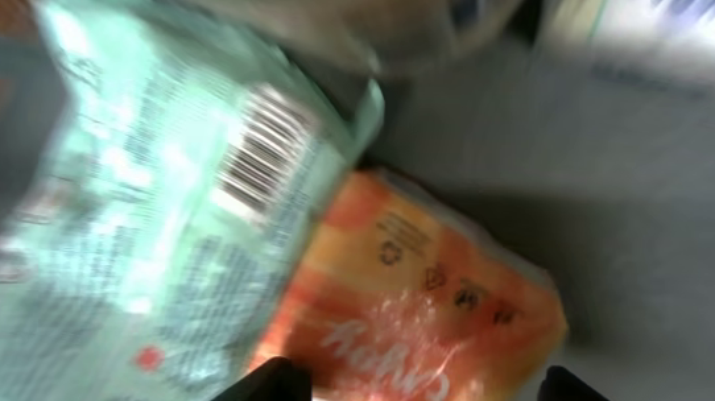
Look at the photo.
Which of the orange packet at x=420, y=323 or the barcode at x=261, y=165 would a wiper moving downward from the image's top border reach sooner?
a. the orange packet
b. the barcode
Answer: b
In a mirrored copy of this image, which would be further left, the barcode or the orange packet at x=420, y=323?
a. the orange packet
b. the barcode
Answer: a
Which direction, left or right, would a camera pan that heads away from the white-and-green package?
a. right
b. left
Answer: a
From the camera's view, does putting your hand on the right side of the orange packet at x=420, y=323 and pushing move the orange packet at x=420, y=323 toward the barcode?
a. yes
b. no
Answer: a
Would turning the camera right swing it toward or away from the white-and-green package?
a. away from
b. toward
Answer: a
